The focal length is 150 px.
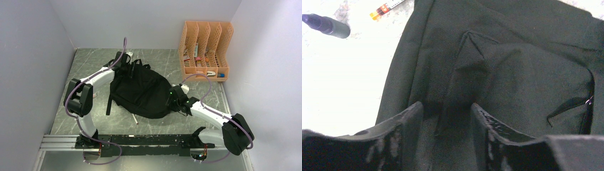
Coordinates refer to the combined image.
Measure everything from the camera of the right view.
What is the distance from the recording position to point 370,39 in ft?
0.696

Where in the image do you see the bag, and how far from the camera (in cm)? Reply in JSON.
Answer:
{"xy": [515, 71], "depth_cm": 17.5}

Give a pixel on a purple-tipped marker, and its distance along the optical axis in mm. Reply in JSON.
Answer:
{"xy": [327, 27], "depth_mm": 173}

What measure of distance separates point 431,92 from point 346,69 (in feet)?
0.463

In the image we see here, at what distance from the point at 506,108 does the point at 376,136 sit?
0.139 meters

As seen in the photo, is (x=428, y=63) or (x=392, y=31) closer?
(x=428, y=63)

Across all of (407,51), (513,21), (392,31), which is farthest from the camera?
(392,31)

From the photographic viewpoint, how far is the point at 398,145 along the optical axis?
0.077 m

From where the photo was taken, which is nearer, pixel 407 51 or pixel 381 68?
pixel 407 51

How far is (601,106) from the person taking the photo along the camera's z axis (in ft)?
0.626

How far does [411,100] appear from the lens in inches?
6.24

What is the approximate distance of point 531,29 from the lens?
0.630 feet

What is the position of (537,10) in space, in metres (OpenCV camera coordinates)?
(0.109, -0.097, 0.194)

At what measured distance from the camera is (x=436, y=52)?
16.7 centimetres

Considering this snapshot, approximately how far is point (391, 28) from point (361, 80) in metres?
0.085

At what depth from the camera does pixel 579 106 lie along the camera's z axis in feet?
0.623

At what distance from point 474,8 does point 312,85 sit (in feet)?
0.801

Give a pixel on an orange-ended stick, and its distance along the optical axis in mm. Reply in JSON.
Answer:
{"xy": [385, 7], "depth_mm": 206}

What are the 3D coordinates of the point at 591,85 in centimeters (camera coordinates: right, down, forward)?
(17.6, -0.1, 19.2)

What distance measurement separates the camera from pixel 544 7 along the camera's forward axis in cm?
19.5
